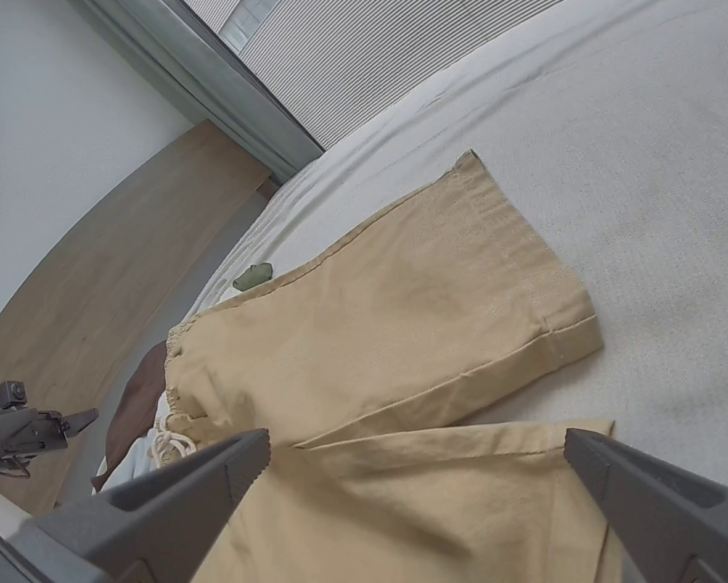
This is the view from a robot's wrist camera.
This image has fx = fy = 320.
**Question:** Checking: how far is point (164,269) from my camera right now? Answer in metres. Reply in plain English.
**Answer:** The camera depth at point (164,269) is 0.998 meters.

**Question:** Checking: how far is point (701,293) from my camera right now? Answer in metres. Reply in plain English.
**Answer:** The camera depth at point (701,293) is 0.077 meters.

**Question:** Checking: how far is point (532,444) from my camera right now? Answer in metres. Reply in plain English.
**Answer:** The camera depth at point (532,444) is 0.088 meters.

